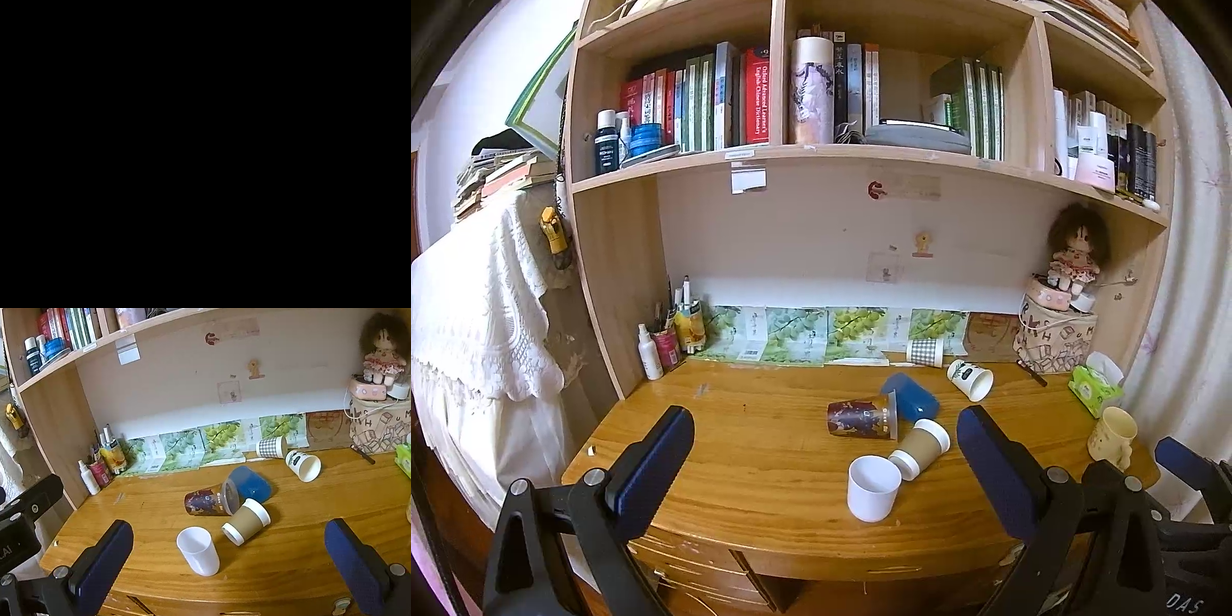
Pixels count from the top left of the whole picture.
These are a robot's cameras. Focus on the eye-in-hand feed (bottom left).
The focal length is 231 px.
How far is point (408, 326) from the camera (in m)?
0.447
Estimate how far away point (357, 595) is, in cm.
7.2
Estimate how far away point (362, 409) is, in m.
0.582
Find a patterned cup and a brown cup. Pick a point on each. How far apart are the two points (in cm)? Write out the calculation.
Patterned cup: at (209, 499), depth ≈ 50.2 cm
Brown cup: at (246, 520), depth ≈ 43.8 cm
Gap across the image ≈ 8.3 cm
Depth gap = 50.2 - 43.8 = 6.4 cm
Total distance = √(gap across the image² + depth gap²) = √(8.3² + 6.4²) = 10.5 cm
